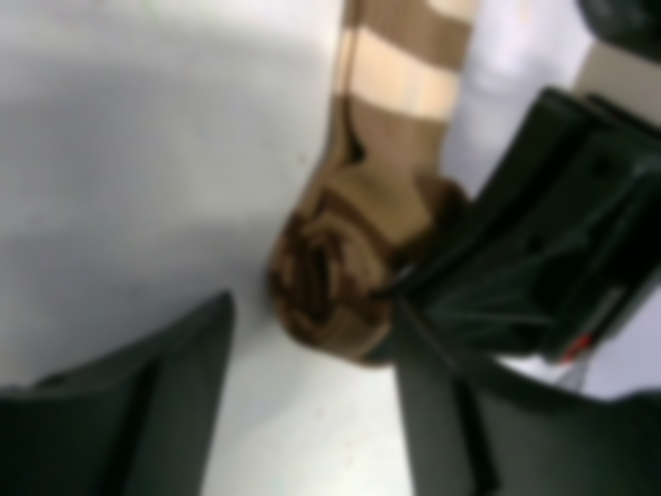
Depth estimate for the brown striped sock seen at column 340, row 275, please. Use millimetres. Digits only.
157
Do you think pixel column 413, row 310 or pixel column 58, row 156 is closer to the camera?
pixel column 58, row 156
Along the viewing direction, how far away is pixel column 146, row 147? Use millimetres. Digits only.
119
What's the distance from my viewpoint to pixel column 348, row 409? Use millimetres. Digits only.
228
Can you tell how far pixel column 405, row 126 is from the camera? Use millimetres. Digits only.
187
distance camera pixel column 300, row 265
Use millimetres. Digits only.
165
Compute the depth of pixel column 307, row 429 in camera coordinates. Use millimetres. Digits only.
207
